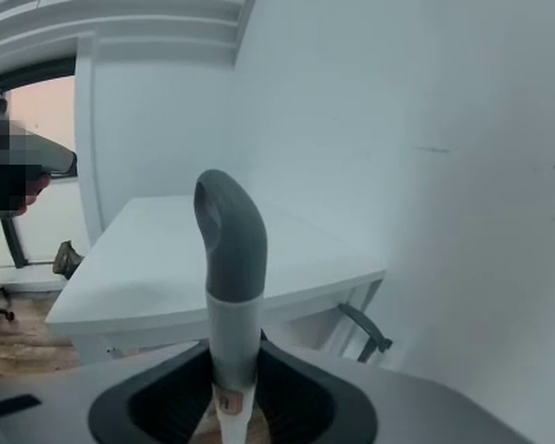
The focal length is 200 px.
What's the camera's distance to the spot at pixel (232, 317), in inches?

3.2

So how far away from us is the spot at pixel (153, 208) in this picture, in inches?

26.3

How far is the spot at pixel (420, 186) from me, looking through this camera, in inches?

14.2

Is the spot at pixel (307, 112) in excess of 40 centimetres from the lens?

yes

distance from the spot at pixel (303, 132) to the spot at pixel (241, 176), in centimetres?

61.5

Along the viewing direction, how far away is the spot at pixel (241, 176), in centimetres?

119.7

